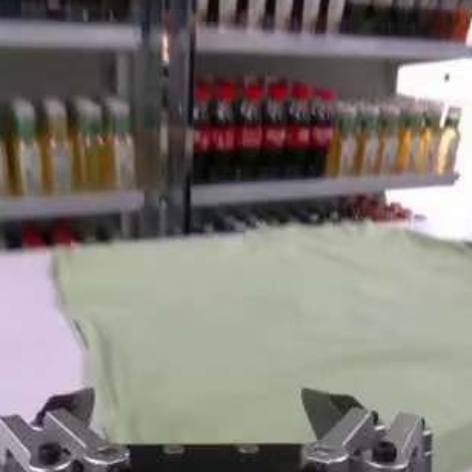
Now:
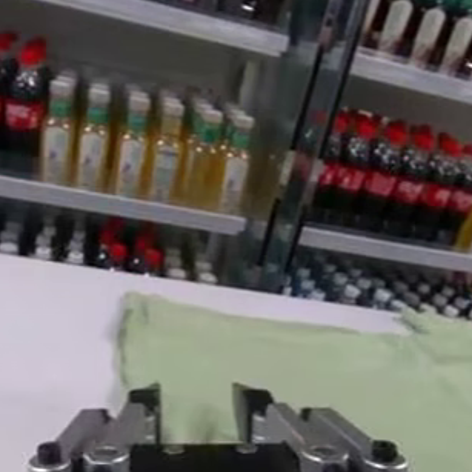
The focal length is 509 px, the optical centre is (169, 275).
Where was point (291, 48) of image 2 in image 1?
[145, 39]
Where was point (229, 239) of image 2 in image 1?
[137, 214]
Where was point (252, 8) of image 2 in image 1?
[102, 13]
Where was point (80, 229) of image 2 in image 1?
[2, 237]
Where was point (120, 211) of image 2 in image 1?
[33, 214]
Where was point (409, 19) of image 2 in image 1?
out of view
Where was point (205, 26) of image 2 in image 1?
[64, 35]
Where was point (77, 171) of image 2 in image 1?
out of view
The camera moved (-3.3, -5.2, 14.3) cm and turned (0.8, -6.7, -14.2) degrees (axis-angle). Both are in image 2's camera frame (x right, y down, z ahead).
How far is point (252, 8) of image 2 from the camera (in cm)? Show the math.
Match in image 1: (102, 13)
Lens distortion: small
Corrected for the turn = (102, 13) rotated by (-0.8, 6.7, 14.2) degrees = (226, 21)
Disparity in x = 226 - 252 = -26 px
Pixels from centre = 226 - 169 = 57 px
Depth = (focal length × move right - pixels from centre × move ahead) / disparity = (509 × (-3.3) - 57 × 14.3) / (-26) = (-1679.7 - 815.1) / (-26) = -2494.8 / (-26) = 96.0 cm
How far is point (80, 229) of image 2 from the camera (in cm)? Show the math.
Match in image 1: (2, 237)
Lens distortion: small
Corrected for the turn = (2, 237) rotated by (-0.8, 6.7, 14.2) degrees = (78, 214)
Disparity in y = 214 - 229 = -15 px
Pixels from centre = 214 - 275 = -61 px
Depth = (focal length × move down - pixels from centre × move ahead) / disparity = (509 × (-5.2) - (-61) × 14.3) / (-15) = (-2646.8 - (-872.3)) / (-15) = -1774.5 / (-15) = 118.3 cm
